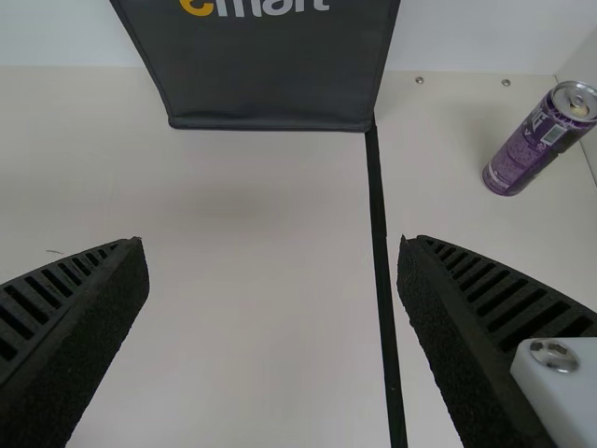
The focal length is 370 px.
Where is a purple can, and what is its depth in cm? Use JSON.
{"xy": [564, 116], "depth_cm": 36.9}
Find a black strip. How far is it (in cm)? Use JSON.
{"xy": [376, 187], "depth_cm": 49.8}
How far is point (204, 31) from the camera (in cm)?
38.7
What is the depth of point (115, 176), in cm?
49.6
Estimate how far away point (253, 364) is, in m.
0.40
